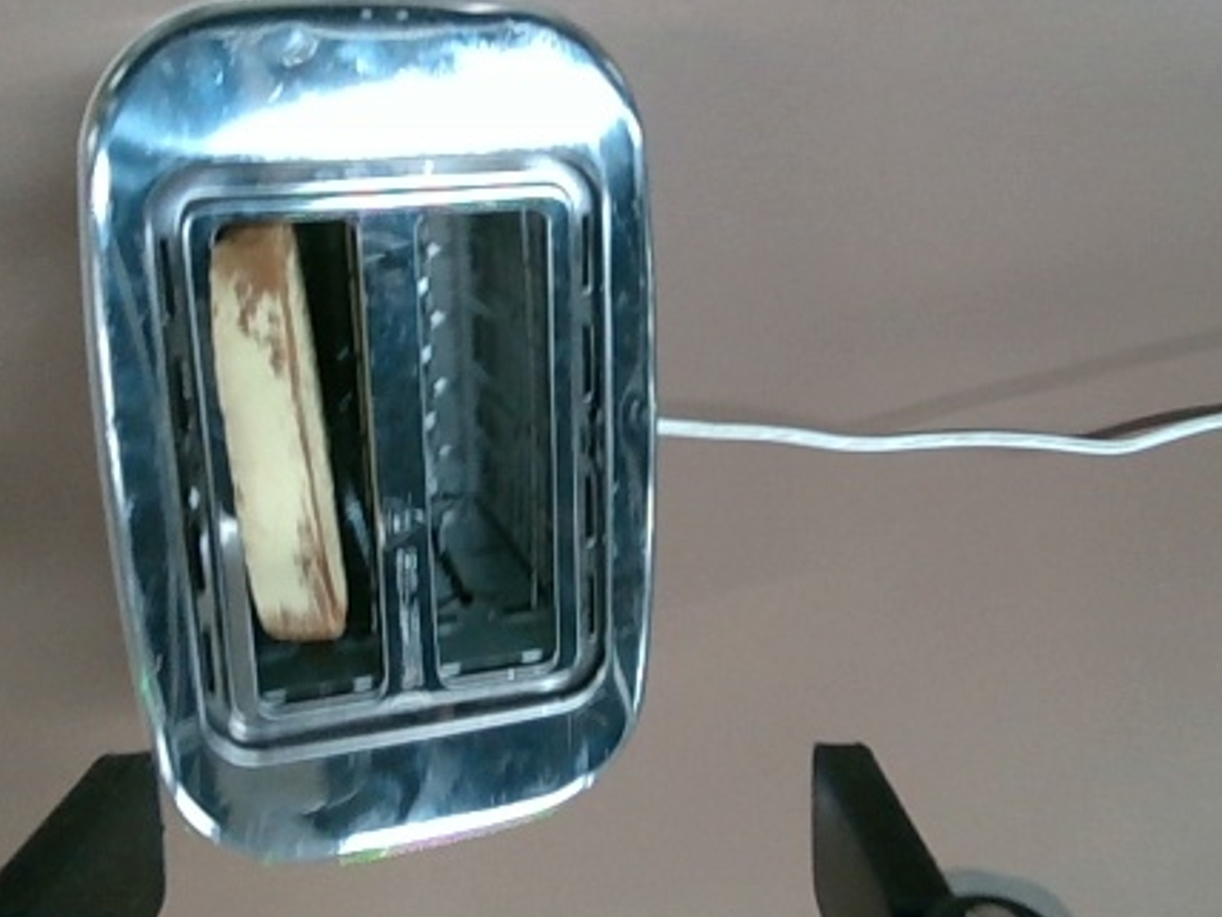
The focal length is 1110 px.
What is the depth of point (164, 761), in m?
0.304
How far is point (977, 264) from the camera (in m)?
0.554
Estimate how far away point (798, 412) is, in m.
0.544
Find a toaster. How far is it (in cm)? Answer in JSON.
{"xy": [366, 761], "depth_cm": 32.2}
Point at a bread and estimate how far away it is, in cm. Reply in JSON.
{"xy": [272, 424], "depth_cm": 29.2}
